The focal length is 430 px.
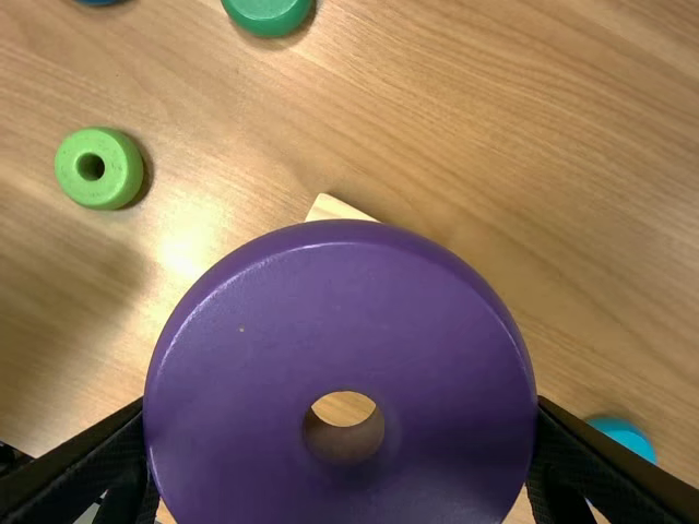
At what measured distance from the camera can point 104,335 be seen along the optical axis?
0.30 meters

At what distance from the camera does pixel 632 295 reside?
0.29m

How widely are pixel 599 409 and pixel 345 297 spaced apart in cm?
30.7

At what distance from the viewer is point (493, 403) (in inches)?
3.11

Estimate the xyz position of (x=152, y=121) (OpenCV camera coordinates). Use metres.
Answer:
(-0.127, -0.095, 0.280)

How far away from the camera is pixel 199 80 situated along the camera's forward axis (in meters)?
0.28

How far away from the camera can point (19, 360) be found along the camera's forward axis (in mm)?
299

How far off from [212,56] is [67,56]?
96 millimetres

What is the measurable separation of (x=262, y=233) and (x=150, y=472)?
0.23 m

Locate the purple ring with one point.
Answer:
(341, 284)

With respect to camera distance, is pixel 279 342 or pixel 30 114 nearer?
pixel 279 342

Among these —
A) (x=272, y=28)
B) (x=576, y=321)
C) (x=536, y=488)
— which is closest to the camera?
(x=536, y=488)

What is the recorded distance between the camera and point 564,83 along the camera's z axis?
0.28m

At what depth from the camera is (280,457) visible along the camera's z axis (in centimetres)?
7.9

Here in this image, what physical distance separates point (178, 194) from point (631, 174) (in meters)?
0.30

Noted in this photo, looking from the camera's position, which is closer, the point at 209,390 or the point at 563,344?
the point at 209,390

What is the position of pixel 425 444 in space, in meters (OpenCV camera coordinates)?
(0.016, 0.034, 0.080)

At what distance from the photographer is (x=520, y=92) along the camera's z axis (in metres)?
0.28
